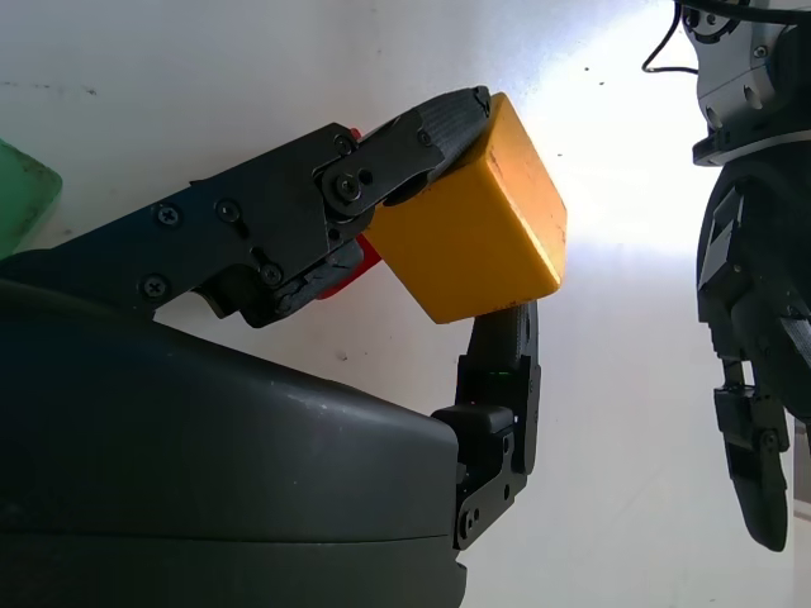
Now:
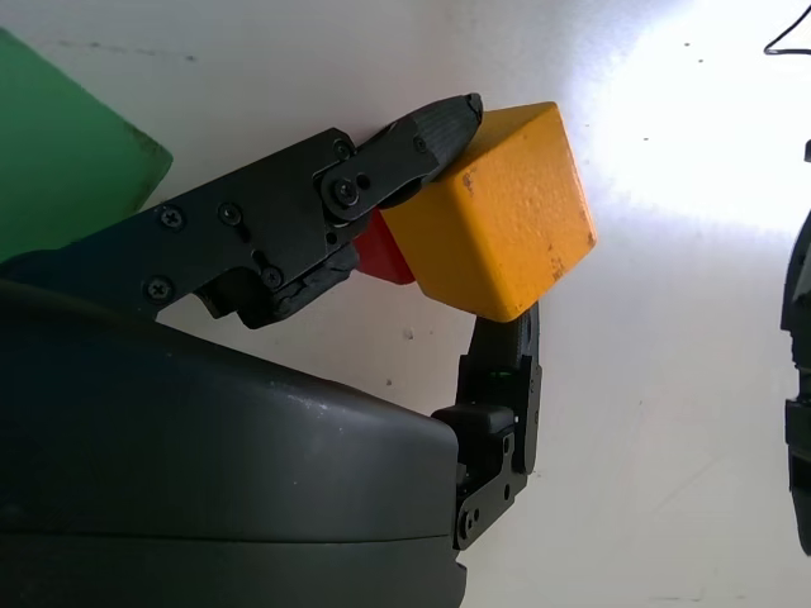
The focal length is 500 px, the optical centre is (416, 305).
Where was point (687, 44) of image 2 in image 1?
[586, 69]
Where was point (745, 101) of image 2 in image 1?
[647, 119]
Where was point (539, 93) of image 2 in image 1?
hidden
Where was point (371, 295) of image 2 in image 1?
[300, 319]
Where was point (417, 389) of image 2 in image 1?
hidden
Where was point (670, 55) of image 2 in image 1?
[573, 78]
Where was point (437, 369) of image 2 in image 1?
[376, 390]
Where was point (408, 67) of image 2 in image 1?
[319, 95]
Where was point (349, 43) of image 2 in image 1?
[257, 74]
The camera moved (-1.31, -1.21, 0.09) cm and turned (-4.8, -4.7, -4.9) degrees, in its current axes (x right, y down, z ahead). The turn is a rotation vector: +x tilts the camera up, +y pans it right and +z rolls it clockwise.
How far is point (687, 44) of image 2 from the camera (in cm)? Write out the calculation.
Match in image 1: (586, 69)
Lens distortion: small
With the camera's turn undone = (586, 69) rotated by (4.8, 4.7, 4.9) degrees = (665, 25)
Shift in x = 665 - 687 = -22 px
Pixels from centre = 665 - 416 = 249 px
Depth = (focal length * move right - pixels from centre * move ahead) / shift = (500 * (-1.31) - 249 * 0.09) / (-22) = (-655 - 22.41) / (-22) = -677.41 / (-22) = 30.8 cm
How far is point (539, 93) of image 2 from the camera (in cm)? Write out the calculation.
Match in image 1: hidden, so can't triangulate
Estimated depth: about 25.5 cm
